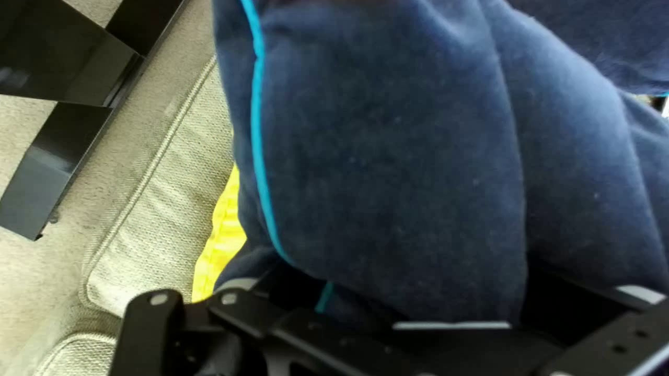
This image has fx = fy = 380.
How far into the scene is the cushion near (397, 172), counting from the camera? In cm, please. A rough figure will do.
9 cm.
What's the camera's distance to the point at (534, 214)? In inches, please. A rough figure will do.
4 in.
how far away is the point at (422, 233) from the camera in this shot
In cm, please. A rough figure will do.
9 cm.
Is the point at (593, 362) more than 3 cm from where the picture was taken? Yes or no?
Yes.
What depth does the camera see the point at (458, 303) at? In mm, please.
92 mm.
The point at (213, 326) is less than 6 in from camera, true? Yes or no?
Yes.
